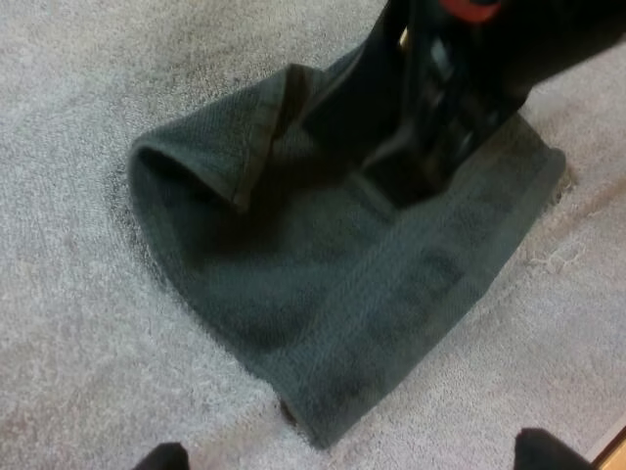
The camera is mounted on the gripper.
| point [392, 433] camera distance | 34 centimetres. |
| lens-to-point [558, 138] distance | 46 centimetres. |
| depth at point [161, 23] | 39 centimetres. |
| measured depth of point [219, 298] | 34 centimetres. |
| range point [392, 433] to point [81, 99] | 27 centimetres. |
| point [81, 99] distance from lens | 36 centimetres. |
